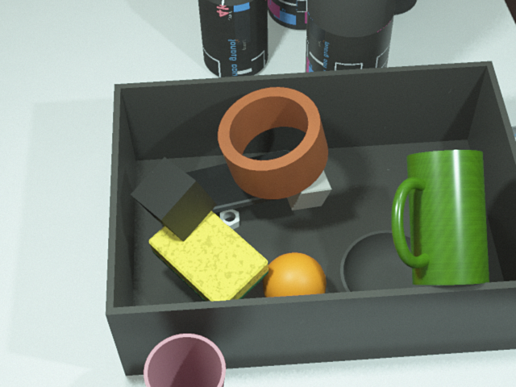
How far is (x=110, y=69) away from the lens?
1.082m

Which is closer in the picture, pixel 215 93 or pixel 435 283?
pixel 435 283

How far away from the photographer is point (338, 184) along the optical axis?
0.973 metres

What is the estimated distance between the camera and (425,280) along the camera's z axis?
2.511 feet

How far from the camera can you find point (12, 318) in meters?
0.889

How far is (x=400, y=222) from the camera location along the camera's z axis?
2.440ft

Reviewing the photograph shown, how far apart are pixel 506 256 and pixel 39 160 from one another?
508mm

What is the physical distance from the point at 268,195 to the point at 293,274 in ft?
0.261

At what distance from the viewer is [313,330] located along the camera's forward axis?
80.1 centimetres

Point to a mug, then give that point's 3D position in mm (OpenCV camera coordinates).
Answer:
(443, 218), at (155, 21, 758)

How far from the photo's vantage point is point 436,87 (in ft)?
3.056

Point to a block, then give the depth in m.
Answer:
(174, 198), 0.812 m

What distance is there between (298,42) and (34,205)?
0.374 meters

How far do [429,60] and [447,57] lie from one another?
23mm

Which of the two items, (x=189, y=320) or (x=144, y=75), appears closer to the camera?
(x=189, y=320)

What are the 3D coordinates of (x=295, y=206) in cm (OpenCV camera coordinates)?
(3.6, 1.3, 88.4)

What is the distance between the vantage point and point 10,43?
1.112 m

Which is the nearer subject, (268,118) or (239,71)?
(268,118)

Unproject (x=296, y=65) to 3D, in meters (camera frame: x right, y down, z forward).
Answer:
(0.046, -0.152, 1.080)
